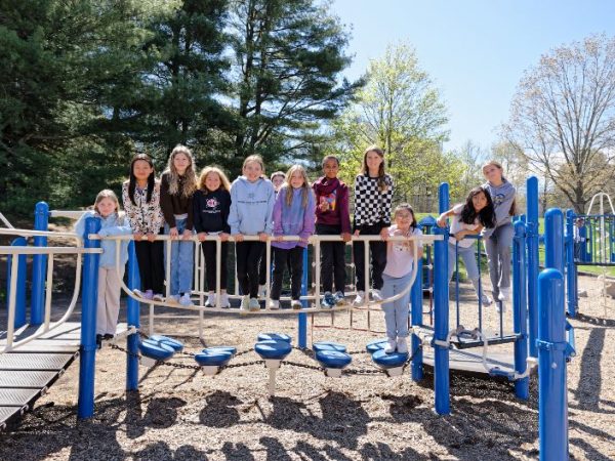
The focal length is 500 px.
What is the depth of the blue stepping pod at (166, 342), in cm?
523.0
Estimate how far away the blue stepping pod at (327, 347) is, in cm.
505.5
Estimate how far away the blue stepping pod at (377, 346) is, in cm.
501.6
